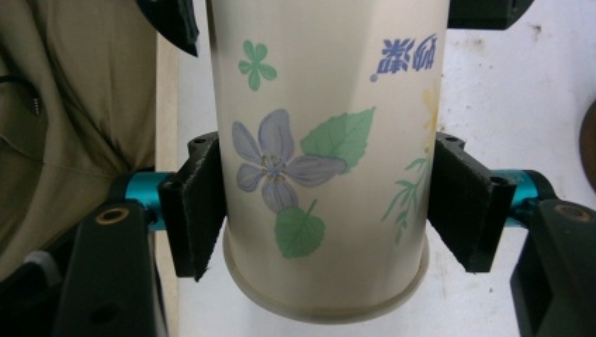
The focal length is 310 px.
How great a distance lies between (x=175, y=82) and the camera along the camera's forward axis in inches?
7.56

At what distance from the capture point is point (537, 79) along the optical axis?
222 mm

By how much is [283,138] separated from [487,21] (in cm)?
6.1

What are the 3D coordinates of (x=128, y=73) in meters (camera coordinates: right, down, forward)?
(-0.160, -0.090, 0.288)

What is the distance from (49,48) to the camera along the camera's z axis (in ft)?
0.873

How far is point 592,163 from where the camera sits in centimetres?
21.1

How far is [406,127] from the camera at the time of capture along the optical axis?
0.074 metres

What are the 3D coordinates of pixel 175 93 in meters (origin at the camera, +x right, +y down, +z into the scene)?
(-0.077, -0.047, 0.191)

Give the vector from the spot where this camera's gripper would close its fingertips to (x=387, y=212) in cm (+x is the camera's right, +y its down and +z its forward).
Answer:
(1.5, 0.5, -3.2)

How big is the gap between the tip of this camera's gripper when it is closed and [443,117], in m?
0.140

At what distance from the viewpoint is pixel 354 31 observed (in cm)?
6.3

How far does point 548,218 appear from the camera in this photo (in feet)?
0.202

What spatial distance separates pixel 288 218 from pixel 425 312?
0.160 metres

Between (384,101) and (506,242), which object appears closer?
(384,101)

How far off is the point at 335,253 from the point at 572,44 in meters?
0.273

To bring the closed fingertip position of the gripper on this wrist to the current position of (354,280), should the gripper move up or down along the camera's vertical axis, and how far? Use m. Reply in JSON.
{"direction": "down", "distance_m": 0.024}

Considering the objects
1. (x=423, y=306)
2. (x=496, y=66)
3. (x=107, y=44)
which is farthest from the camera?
(x=107, y=44)

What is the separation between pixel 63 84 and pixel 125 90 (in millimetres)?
49

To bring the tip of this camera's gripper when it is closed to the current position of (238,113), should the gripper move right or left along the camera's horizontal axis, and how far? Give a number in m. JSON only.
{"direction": "left", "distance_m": 0.024}

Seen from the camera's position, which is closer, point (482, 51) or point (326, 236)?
point (326, 236)

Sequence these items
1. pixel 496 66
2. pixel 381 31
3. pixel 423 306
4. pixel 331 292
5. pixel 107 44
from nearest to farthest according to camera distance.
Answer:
pixel 381 31
pixel 331 292
pixel 423 306
pixel 496 66
pixel 107 44

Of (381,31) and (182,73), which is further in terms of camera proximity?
(182,73)

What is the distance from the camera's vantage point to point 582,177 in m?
0.216

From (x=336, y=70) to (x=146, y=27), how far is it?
0.299m

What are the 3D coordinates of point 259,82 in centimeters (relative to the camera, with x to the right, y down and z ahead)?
(-0.9, -2.0, 7.0)

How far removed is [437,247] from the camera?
0.198 m
